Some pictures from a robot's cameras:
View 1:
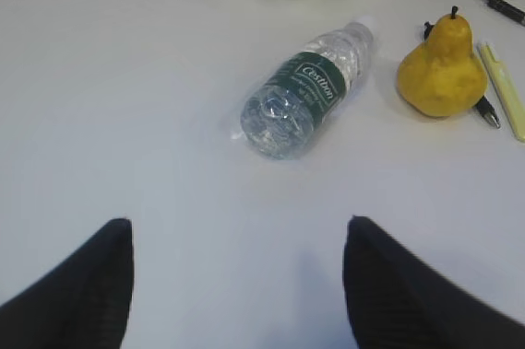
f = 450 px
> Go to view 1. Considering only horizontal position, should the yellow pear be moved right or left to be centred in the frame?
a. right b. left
b. left
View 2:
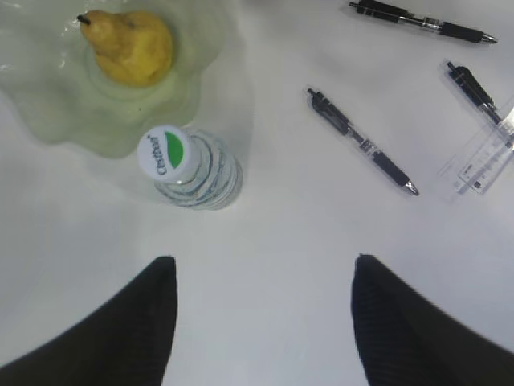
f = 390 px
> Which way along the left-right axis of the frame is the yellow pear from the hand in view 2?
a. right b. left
b. left
